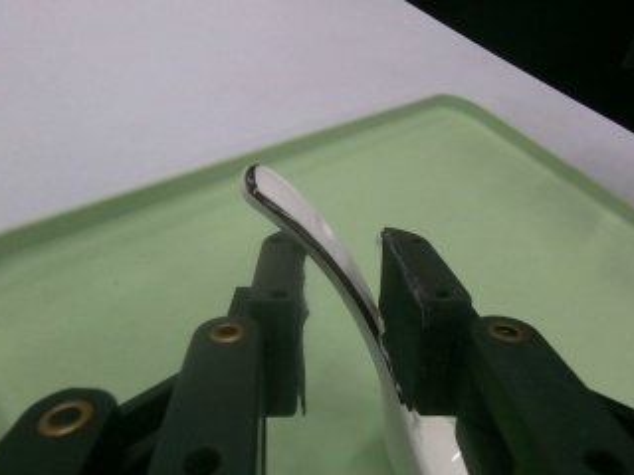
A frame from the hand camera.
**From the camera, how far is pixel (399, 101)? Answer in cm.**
35 centimetres

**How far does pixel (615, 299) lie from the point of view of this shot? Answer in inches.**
10 inches

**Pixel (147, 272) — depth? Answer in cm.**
17 centimetres

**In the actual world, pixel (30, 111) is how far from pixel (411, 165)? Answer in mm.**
221 millimetres

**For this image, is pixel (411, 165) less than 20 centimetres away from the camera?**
no

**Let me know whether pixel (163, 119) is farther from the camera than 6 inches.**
yes

